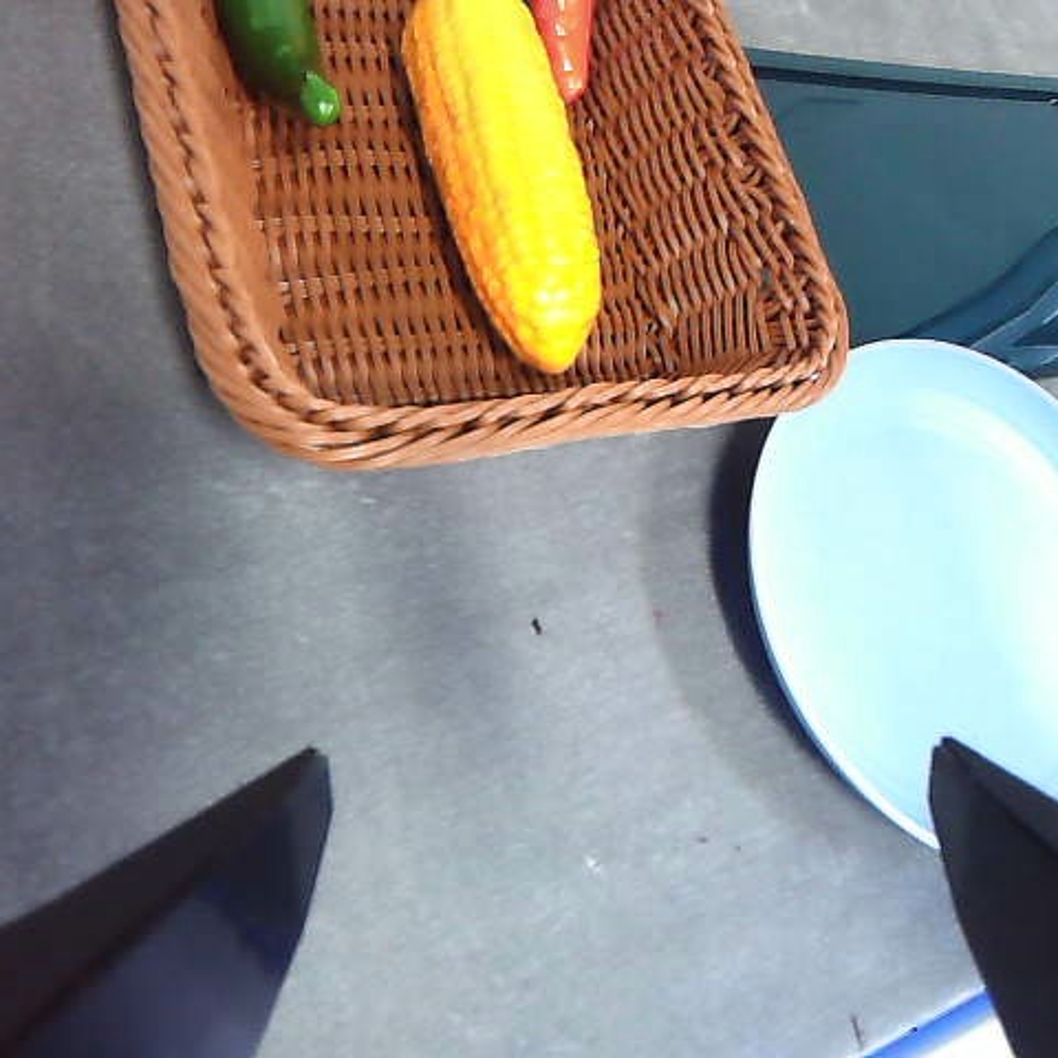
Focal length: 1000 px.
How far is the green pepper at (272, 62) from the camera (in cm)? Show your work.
Real size ≈ 2.6 cm
Edges: (241, 72), (321, 47)
Apparent size = √((321 - 241)² + (72 - 47)²) = 84 px
Distance from the camera = focal length × real size / apparent size = 1000 × 2.6 / 84 = 31.0 cm
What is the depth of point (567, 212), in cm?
30.6
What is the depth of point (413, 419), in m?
0.251
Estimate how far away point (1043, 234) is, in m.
0.500
